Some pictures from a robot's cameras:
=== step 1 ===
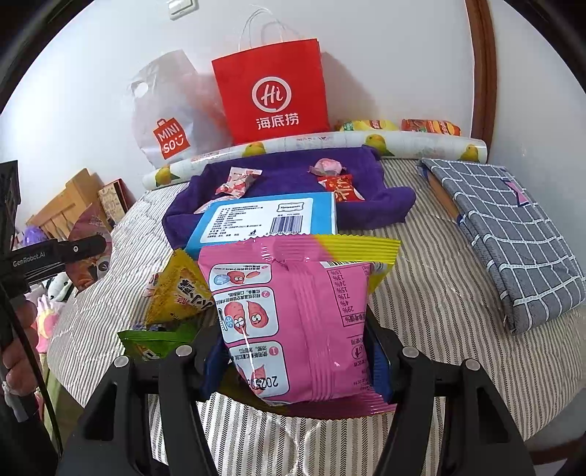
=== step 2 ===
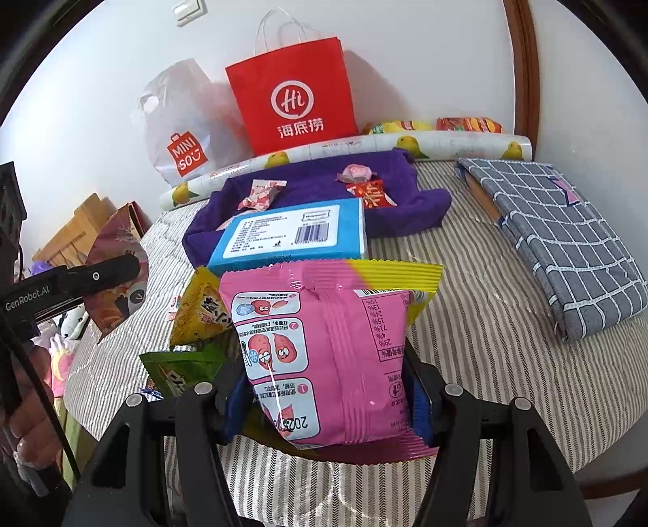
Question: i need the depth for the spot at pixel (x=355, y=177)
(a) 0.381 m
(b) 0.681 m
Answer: (a)

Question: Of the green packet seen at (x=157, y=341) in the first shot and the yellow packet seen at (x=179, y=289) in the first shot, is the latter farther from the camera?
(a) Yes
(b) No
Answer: (a)

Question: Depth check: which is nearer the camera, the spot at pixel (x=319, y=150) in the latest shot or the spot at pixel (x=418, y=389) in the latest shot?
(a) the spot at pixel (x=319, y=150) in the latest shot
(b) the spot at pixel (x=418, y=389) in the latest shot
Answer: (b)

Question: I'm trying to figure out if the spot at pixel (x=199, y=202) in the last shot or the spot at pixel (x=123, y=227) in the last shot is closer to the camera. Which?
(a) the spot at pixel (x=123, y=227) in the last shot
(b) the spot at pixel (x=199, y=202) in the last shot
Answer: (a)

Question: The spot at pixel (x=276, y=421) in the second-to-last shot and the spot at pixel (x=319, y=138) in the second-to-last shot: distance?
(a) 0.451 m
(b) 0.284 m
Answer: (a)

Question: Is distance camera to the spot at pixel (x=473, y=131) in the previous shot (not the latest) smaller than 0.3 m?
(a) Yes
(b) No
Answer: (b)

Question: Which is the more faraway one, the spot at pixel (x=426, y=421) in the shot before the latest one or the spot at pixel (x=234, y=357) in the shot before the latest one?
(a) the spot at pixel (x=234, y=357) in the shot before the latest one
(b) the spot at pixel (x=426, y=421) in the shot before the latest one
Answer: (a)

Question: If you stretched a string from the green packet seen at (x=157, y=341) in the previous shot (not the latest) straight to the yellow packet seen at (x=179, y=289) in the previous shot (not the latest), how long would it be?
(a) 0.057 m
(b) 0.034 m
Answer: (a)

